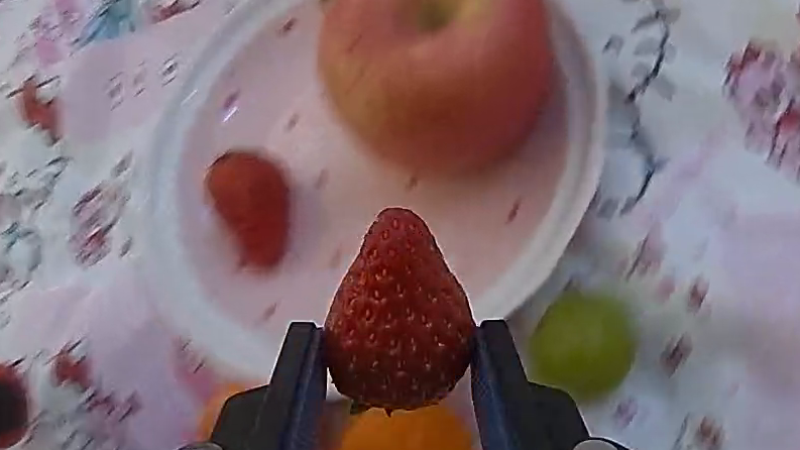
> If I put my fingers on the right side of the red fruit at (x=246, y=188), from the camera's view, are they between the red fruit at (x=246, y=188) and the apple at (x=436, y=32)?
Yes.
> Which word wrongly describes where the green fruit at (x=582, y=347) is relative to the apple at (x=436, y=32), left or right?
Left.
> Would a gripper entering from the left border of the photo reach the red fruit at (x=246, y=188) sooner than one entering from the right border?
Yes.
